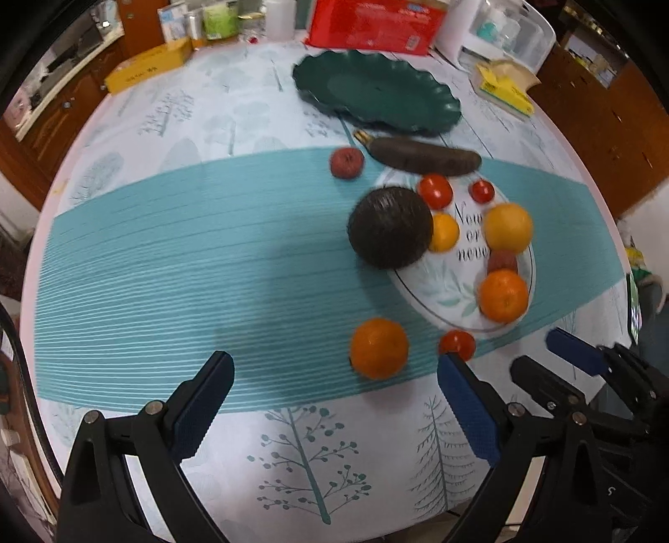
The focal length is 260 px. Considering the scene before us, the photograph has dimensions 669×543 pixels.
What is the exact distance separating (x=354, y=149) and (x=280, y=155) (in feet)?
0.245

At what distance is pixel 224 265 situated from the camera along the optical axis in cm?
18.7

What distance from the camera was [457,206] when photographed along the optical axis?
0.235 meters

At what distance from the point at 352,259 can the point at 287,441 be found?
14.5 centimetres

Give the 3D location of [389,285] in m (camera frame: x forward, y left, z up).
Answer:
(0.197, -0.044, -0.002)

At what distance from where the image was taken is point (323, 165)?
22.9cm

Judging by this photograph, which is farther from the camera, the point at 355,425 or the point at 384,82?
the point at 384,82

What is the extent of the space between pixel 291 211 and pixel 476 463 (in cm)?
27.3

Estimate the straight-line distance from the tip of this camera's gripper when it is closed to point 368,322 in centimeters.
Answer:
3.8

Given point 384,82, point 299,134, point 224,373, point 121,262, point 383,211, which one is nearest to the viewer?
point 224,373

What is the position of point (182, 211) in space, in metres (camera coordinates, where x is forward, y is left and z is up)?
(0.197, 0.135, 0.064)

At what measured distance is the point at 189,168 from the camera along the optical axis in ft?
0.698

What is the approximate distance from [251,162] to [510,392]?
0.328 meters

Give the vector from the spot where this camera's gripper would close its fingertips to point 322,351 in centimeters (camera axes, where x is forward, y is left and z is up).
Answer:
(4.5, 0.7, -1.3)

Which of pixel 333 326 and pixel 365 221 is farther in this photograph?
pixel 333 326

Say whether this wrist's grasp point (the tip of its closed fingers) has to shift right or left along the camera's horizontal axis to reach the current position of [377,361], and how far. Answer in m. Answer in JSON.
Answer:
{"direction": "right", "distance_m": 0.027}

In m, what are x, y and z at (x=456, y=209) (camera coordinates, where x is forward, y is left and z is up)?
(0.233, -0.125, 0.075)

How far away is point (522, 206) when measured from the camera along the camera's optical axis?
25.6 centimetres

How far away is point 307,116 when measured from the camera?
0.253m

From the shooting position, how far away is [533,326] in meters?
0.203

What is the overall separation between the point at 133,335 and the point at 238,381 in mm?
99

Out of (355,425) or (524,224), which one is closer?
(355,425)

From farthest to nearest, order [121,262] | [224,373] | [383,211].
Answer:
[121,262]
[383,211]
[224,373]

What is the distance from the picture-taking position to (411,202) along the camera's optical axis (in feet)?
0.519

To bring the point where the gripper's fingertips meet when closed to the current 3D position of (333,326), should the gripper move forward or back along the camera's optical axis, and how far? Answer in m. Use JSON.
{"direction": "forward", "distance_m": 0.052}

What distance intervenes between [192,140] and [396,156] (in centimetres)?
22.3

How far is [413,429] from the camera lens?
0.164m
